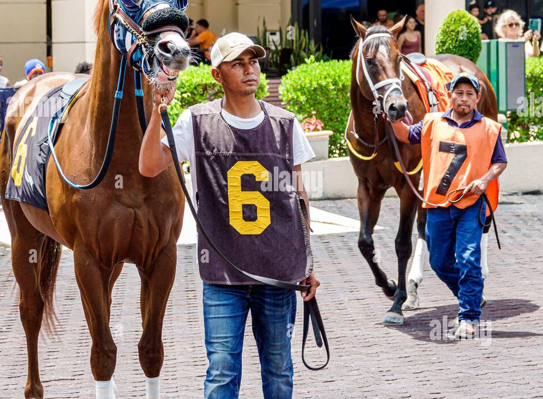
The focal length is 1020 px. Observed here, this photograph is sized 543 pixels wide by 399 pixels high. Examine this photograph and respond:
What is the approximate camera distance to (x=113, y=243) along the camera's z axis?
15.9 ft

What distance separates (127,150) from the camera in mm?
4849

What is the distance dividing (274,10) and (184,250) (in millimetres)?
12755

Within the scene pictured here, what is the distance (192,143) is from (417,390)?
8.69 feet

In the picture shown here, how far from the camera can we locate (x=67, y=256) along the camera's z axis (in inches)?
448

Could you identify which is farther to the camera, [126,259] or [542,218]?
[542,218]

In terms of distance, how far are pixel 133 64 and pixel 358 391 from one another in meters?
2.60

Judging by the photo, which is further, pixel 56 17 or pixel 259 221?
pixel 56 17

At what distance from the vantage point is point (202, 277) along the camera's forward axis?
421 centimetres

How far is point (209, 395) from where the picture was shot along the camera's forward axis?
4084 millimetres

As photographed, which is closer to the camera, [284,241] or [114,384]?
[284,241]

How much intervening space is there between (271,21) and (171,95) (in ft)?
64.1

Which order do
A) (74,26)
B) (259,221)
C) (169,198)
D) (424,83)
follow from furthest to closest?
(74,26) > (424,83) > (169,198) > (259,221)

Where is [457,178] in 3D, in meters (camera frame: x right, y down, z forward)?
(1.36, -0.15, 7.45)

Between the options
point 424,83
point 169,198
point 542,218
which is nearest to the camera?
point 169,198

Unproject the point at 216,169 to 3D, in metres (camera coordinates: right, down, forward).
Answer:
(-0.22, -0.12, 4.16)

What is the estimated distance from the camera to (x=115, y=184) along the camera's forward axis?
4848 mm

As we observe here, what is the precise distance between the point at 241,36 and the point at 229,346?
1.27 m

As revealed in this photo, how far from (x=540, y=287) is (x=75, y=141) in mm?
5523

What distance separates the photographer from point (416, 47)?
19727mm

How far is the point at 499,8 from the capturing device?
2575 cm

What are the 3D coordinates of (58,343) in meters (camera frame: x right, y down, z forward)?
(-1.58, 1.07, 7.60)

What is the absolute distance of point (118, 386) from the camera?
20.8ft
